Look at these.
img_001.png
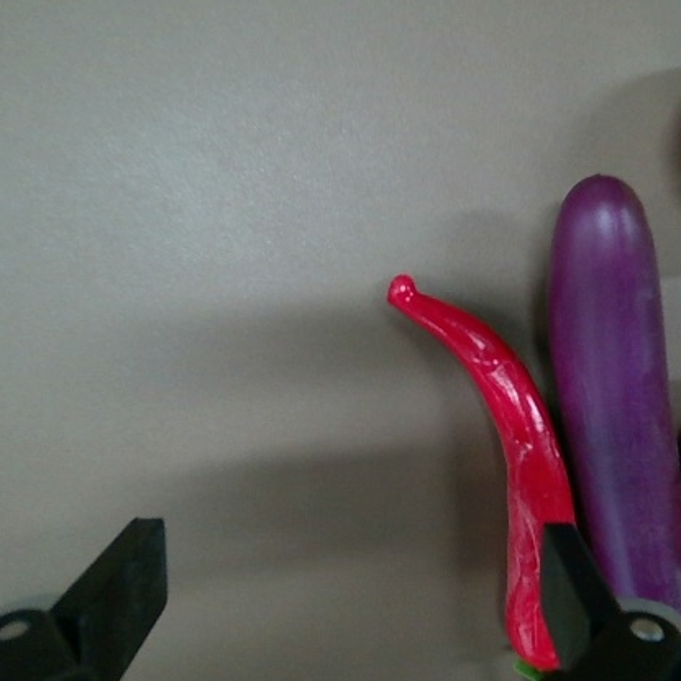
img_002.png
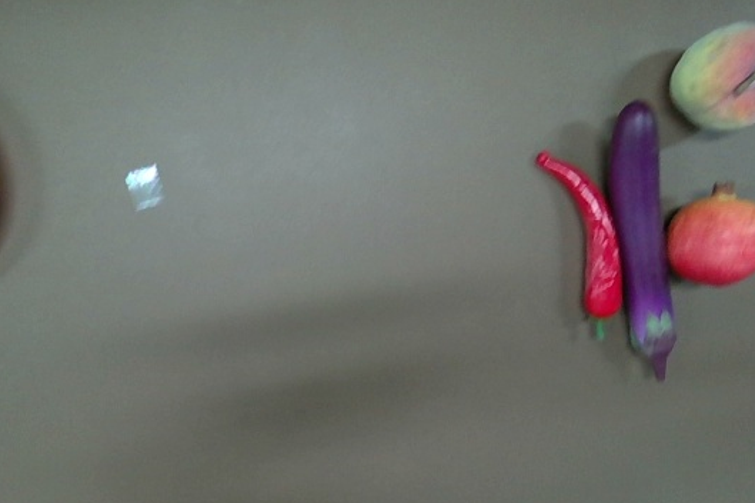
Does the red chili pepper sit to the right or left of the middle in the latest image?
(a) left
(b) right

b

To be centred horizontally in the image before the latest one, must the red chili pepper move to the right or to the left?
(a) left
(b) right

a

